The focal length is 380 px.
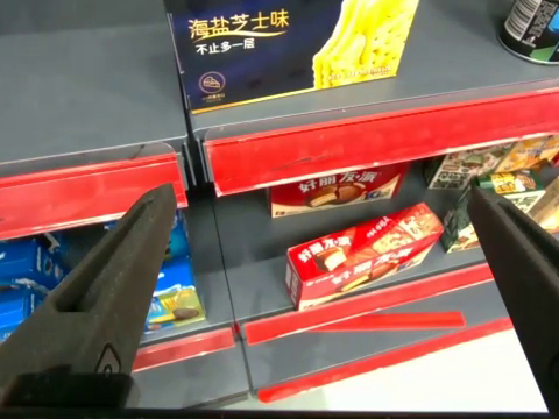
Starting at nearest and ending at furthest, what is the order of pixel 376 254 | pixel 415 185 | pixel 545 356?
pixel 545 356 → pixel 376 254 → pixel 415 185

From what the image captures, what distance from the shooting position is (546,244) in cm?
8.9

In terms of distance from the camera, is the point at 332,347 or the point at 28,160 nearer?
the point at 28,160

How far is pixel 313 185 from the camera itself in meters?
0.648

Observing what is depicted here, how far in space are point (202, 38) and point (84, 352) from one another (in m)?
0.216

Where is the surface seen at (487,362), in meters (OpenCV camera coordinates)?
(0.624, 0.461, 1.112)

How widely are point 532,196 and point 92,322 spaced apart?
65.3cm

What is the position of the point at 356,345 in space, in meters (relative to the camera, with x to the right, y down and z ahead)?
(0.178, 0.314, 0.871)

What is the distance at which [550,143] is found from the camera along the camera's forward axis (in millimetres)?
646

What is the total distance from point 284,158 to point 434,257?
464 mm

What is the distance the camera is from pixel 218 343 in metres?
0.618

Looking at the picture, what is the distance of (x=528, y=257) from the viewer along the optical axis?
0.288ft

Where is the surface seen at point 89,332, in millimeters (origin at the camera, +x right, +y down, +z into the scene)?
(-35, 23, 72)

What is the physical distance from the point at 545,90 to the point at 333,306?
423mm

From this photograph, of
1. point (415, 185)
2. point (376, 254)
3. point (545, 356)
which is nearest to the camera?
point (545, 356)

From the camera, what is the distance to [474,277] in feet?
2.177

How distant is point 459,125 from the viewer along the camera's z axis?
0.308 m

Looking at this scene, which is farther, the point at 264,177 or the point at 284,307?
the point at 284,307

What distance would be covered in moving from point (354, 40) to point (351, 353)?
0.753 metres

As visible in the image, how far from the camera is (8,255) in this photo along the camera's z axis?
514 mm

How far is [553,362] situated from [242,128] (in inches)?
9.34

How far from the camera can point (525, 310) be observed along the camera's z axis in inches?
3.51

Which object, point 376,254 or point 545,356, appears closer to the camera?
point 545,356
